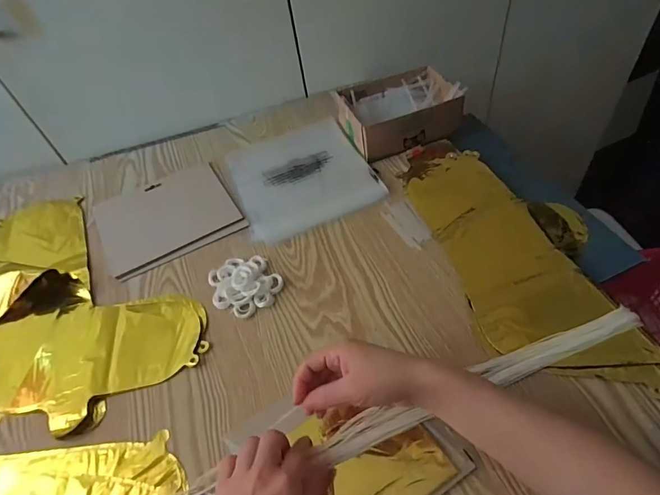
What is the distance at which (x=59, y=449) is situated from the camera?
1.473ft

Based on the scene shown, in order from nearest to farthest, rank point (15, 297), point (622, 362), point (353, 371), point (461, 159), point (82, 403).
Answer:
point (353, 371)
point (622, 362)
point (82, 403)
point (15, 297)
point (461, 159)

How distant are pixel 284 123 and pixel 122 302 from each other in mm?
426

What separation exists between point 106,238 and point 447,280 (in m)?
0.507

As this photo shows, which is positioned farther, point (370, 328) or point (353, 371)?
point (370, 328)

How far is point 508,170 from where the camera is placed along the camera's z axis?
113.5 centimetres

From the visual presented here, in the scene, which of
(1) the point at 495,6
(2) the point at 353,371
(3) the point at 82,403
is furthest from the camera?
(1) the point at 495,6

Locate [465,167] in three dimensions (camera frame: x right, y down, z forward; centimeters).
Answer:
(21.6, -12.7, 64.1)

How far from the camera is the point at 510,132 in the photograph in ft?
3.634

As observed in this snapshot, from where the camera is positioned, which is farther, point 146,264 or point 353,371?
point 146,264

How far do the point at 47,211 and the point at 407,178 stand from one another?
58.7cm

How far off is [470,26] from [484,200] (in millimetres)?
587

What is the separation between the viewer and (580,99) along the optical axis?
0.988 meters

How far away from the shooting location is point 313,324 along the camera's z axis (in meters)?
0.507

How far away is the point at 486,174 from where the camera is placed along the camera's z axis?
624mm

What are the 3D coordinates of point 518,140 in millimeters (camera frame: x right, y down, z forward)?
(518, -295, 1098)

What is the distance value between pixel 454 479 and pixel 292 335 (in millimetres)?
230

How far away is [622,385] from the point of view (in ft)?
1.359

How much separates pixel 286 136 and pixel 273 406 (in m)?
0.483

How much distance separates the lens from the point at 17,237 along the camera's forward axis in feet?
2.183

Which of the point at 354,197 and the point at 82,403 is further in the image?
the point at 354,197

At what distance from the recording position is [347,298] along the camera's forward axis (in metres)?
0.526

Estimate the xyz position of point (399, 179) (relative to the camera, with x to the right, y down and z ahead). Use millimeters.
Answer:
(113, -109, 655)
